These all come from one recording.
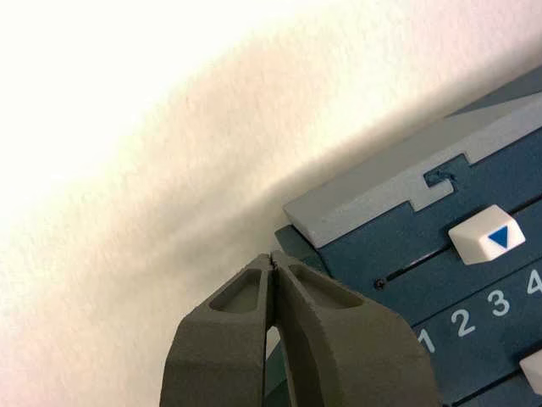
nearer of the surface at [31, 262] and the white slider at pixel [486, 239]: the white slider at pixel [486, 239]
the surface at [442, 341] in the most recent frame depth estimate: 161 millimetres
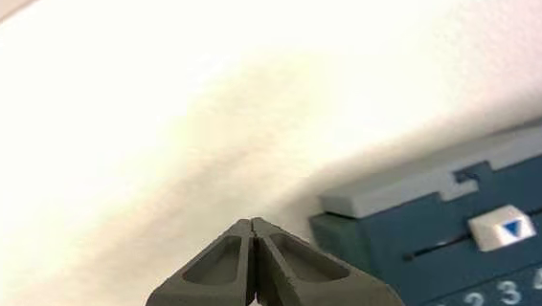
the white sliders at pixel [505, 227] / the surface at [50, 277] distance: 252 millimetres
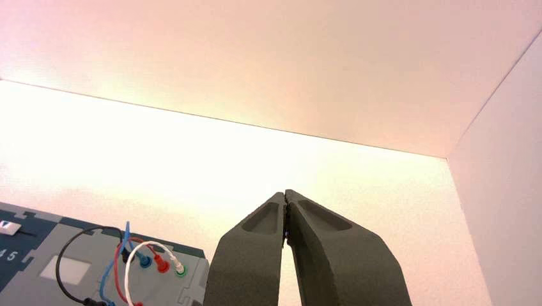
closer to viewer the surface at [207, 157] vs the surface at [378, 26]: the surface at [378, 26]
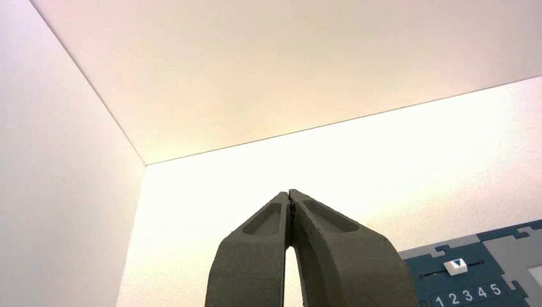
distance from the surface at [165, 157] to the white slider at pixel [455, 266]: 561 millimetres
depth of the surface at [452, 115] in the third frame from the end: 283 millimetres
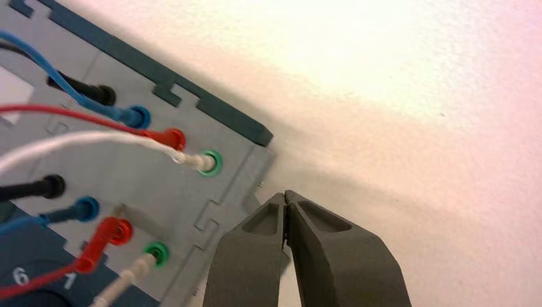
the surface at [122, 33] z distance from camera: 236 millimetres
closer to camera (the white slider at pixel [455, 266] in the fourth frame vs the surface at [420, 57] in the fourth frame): the white slider at pixel [455, 266] in the fourth frame
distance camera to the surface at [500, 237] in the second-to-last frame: 323 millimetres
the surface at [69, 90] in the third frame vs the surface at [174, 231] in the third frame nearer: the surface at [174, 231] in the third frame
